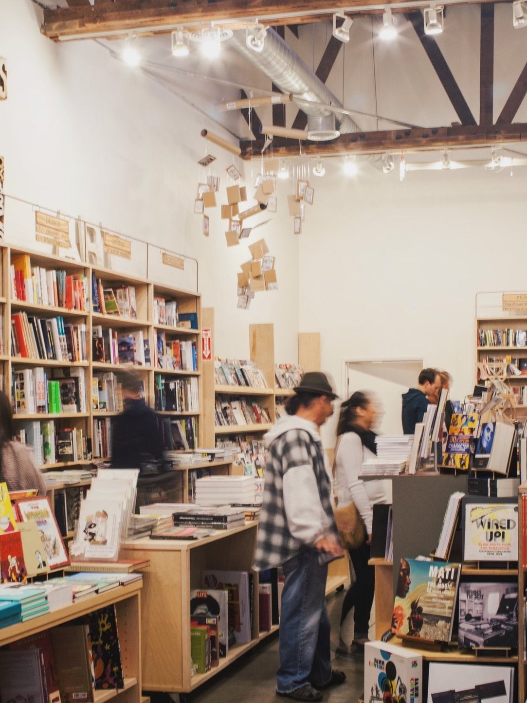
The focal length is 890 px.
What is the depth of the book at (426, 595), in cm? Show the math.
Endpoints: (430, 559), (419, 640)
True size ≈ 32.3 cm
Apparent size = √((430 - 419)² + (640 - 559)²) = 82 px
Depth = focal length · true size / apparent size = 890 · 32.3 / 82 = 350.6 cm
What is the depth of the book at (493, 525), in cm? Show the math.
Endpoints: (489, 497), (489, 562)
True size ≈ 25.1 cm
Apparent size = 562 - 497 = 65 px
Depth = focal length · true size / apparent size = 890 · 25.1 / 65 = 343.7 cm
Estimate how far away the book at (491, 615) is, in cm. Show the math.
Endpoints: (487, 582), (487, 648)
True size ≈ 25.6 cm
Apparent size = 648 - 582 = 66 px
Depth = focal length · true size / apparent size = 890 · 25.6 / 66 = 345.2 cm
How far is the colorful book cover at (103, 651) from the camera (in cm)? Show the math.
Endpoints: (101, 608), (109, 689)
True size ≈ 32.0 cm
Apparent size = √((109 - 101)² + (689 - 608)²) = 81 px
Depth = focal length · true size / apparent size = 890 · 32.0 / 81 = 351.6 cm
